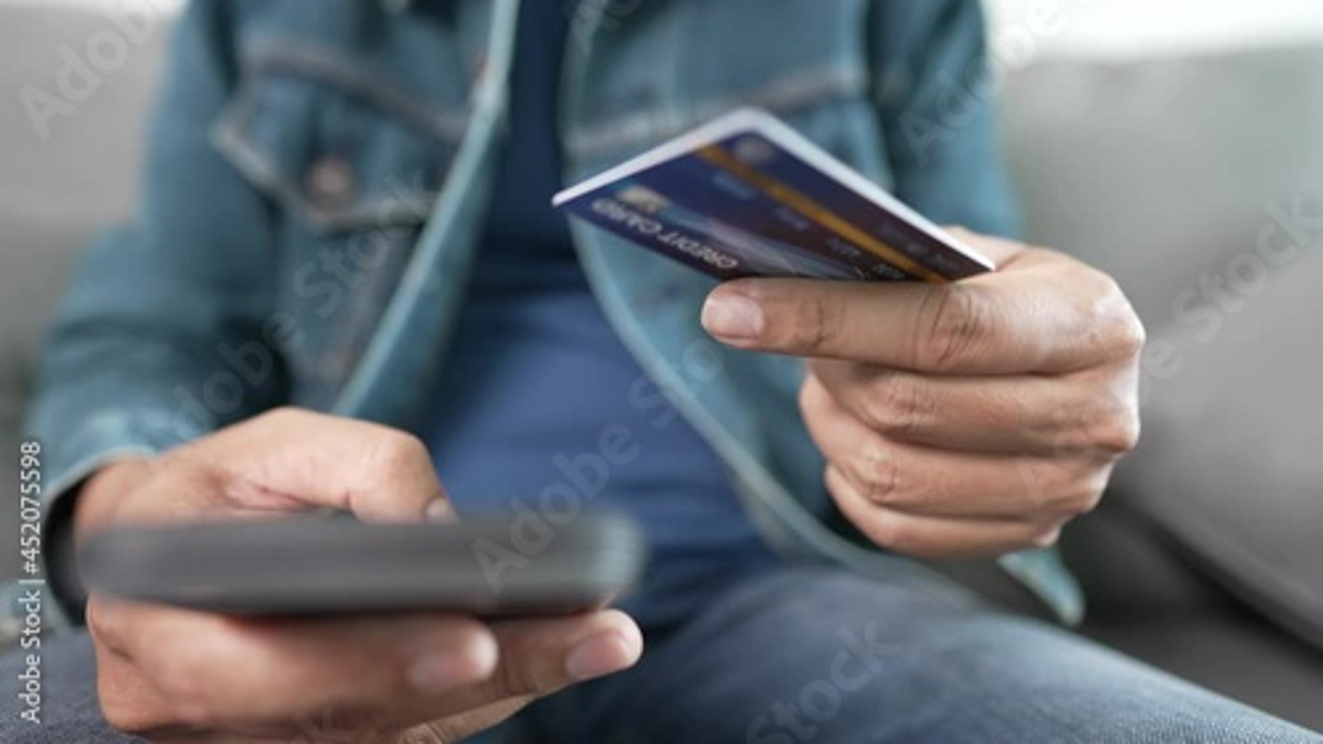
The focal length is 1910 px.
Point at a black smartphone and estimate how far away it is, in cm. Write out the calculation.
Position in the image: (371, 562)
Opposite edges: (80, 567), (641, 562)
Apparent span = √((641 − 80)² + (567 − 562)²) = 561 px
Physical span ≈ 10.8 cm
Depth = focal length × physical span / apparent span = 1910 × 10.8 / 561 = 36.8 cm
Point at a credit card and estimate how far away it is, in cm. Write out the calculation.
Position in the image: (766, 210)
Opposite edges: (559, 194), (993, 268)
Apparent span = √((993 − 559)² + (268 − 194)²) = 440 px
Physical span ≈ 9.9 cm
Depth = focal length × physical span / apparent span = 1910 × 9.9 / 440 = 43.0 cm
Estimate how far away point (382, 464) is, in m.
0.46
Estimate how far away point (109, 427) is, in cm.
62.4
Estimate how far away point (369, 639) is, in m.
0.40
